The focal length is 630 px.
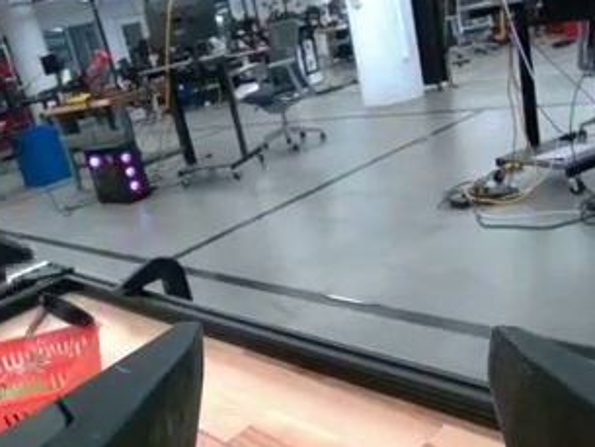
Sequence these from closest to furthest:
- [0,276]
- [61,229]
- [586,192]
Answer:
[0,276]
[586,192]
[61,229]

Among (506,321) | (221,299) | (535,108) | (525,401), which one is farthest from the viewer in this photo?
(535,108)

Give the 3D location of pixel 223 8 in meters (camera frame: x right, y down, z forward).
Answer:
(-0.631, -1.819, 5.426)

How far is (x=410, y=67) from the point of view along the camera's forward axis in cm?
554.6

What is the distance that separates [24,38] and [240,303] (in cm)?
367.7

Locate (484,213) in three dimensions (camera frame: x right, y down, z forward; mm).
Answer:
(1000, -50, 3403)

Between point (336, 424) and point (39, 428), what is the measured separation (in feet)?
1.226

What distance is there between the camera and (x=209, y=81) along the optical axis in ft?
17.564

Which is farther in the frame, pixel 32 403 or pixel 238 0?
pixel 238 0

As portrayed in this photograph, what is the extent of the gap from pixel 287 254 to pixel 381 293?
0.822 metres

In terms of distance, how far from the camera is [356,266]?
3073 mm

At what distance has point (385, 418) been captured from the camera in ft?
1.365

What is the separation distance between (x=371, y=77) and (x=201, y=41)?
151.2 cm

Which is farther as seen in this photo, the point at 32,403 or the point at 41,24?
the point at 41,24

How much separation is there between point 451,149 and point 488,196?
1026mm

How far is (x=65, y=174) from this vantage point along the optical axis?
18.822ft

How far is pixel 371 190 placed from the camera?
13.793ft

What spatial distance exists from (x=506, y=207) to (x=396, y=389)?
124.31 inches

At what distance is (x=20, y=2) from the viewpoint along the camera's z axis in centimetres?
525.3

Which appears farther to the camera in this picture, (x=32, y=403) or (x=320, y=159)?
(x=320, y=159)

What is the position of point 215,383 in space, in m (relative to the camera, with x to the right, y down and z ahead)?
(-0.066, 0.129, 0.505)

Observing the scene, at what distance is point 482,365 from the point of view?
79.91 inches

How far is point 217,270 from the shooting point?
339.3 centimetres
